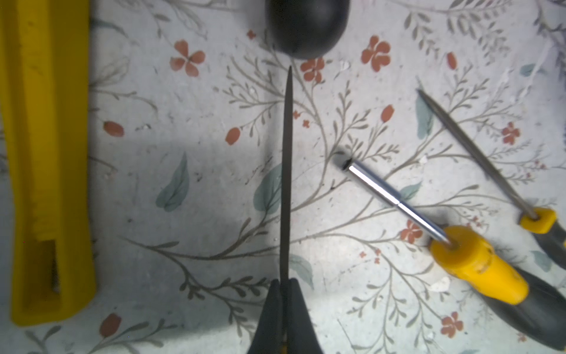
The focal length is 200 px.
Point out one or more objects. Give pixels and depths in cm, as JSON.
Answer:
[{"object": "thin dark shaft", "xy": [287, 171], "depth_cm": 9.9}]

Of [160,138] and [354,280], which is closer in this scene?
[160,138]

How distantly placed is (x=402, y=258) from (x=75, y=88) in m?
0.176

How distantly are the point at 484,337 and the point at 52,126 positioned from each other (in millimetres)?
266

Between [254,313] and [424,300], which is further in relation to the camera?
[424,300]

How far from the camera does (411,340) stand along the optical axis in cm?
12.8

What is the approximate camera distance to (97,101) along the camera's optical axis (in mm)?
83

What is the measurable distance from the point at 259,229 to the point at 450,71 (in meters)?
0.136

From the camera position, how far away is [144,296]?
0.094 meters

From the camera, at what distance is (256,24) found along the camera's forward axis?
0.300 ft

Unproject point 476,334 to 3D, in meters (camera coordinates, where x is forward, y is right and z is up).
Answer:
(0.139, 0.135, -0.103)

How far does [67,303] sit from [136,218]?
36 mm

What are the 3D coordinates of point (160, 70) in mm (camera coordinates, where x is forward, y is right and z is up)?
(86, -53, 43)

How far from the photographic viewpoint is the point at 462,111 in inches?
4.66

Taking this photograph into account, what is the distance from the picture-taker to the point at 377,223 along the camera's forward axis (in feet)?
0.375

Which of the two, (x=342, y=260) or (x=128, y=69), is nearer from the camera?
(x=128, y=69)

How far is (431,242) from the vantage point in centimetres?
12.3

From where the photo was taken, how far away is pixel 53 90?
0.068m
